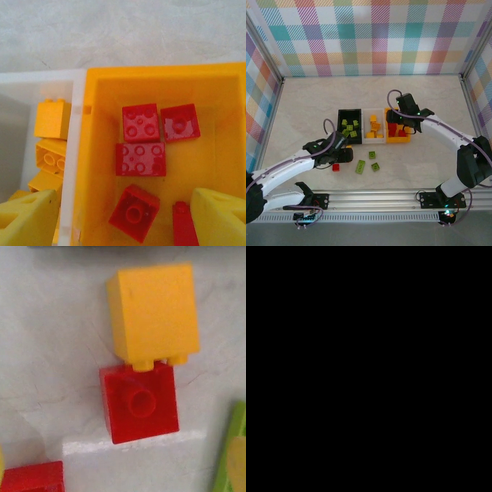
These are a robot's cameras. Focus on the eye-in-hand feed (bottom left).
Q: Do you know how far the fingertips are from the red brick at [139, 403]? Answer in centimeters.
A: About 4.1 centimeters
